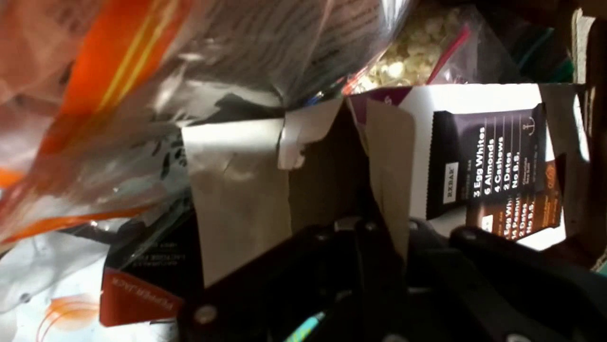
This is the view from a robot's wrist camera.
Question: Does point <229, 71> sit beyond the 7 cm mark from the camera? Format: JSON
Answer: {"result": true}

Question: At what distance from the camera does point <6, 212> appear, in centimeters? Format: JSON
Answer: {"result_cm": 16.1}

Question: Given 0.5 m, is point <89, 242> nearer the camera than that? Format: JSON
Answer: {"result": true}

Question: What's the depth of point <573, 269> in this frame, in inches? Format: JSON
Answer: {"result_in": 4.0}

